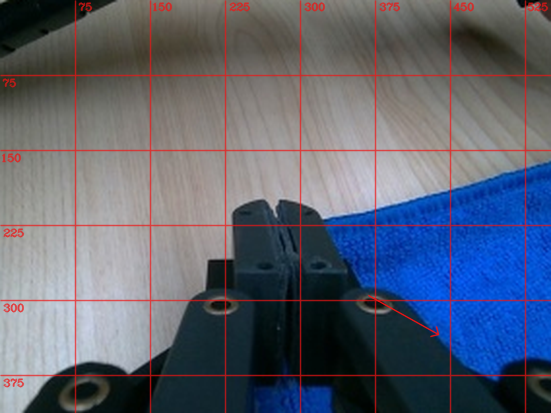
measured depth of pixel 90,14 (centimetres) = 17.2
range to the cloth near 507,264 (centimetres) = 13.1
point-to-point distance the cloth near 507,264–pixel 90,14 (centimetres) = 18.2
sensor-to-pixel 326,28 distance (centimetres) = 19.5
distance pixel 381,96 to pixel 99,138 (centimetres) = 11.3
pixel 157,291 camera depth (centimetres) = 12.0
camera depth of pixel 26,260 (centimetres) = 11.6
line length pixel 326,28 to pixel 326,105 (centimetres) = 4.9
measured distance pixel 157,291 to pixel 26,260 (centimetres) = 4.0
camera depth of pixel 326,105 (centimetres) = 17.0
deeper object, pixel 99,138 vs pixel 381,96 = pixel 381,96
